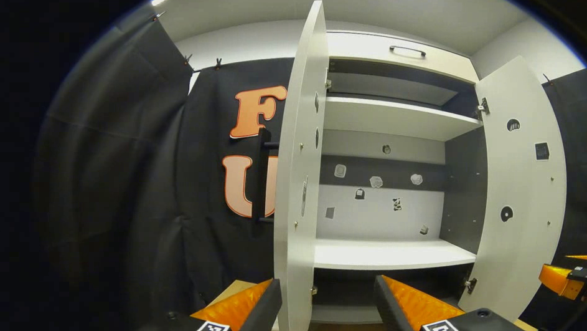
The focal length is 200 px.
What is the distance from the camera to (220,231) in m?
0.926

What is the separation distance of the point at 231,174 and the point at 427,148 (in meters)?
0.914

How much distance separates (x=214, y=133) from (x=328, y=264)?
939mm

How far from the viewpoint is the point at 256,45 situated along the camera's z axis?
1199mm

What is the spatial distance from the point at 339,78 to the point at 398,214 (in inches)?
25.52

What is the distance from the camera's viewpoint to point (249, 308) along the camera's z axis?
97mm

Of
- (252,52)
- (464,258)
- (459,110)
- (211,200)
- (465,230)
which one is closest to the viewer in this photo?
(464,258)

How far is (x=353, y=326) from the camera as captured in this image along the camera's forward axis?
42.4cm

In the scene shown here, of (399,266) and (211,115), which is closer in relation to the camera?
(399,266)

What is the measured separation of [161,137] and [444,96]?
1349 mm

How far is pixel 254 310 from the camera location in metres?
0.094

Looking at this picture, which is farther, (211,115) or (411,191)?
(211,115)

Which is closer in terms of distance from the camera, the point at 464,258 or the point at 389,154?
the point at 464,258

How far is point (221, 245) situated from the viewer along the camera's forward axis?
3.012 ft

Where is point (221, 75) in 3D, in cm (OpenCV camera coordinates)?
(-48.7, -66.9, 112.5)

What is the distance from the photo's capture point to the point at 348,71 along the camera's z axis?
635 mm

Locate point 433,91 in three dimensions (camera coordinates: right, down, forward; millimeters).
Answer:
(546, -371, 618)

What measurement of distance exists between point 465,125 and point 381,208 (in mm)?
478

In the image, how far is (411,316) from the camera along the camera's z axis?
0.065 m

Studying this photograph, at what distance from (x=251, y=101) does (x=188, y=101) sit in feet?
1.369

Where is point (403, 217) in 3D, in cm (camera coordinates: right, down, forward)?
(42.6, 22.7, 66.7)

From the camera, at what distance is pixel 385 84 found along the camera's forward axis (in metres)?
0.676

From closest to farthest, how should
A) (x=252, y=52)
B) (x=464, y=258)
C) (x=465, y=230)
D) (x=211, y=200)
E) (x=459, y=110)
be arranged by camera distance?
(x=464, y=258)
(x=465, y=230)
(x=459, y=110)
(x=211, y=200)
(x=252, y=52)
